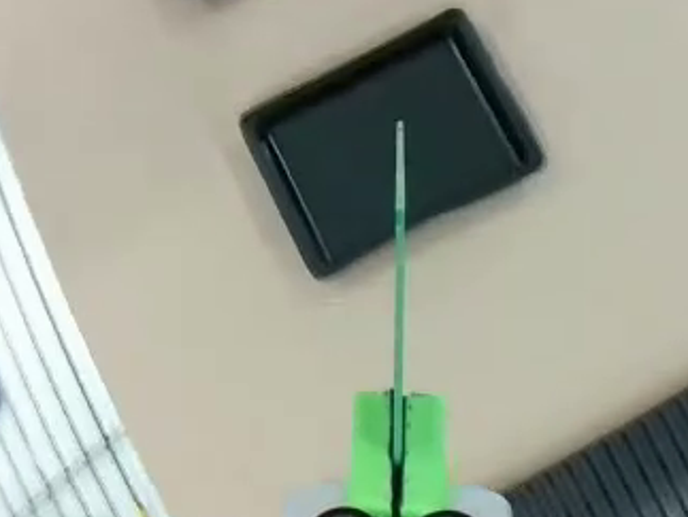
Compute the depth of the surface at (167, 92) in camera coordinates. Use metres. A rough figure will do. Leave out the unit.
0.60
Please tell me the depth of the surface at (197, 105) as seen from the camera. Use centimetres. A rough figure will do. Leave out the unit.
60
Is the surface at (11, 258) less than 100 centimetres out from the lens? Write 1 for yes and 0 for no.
1
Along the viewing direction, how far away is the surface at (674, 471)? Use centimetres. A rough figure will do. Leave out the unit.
52
